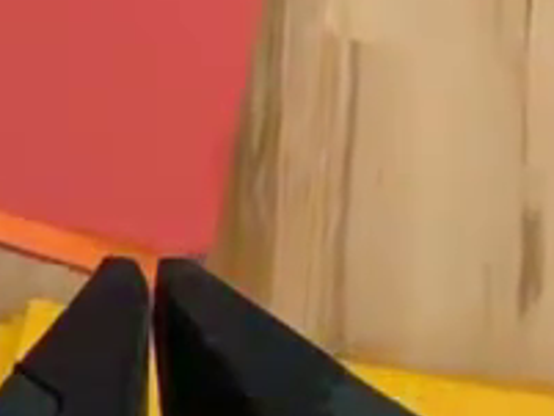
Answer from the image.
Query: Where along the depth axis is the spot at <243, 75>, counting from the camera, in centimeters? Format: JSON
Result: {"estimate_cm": 33.9}
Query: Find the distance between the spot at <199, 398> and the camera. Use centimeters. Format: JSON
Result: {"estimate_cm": 8.3}
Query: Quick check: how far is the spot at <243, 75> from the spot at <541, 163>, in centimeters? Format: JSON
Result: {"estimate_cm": 13.1}
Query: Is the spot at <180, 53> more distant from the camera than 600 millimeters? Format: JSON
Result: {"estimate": false}
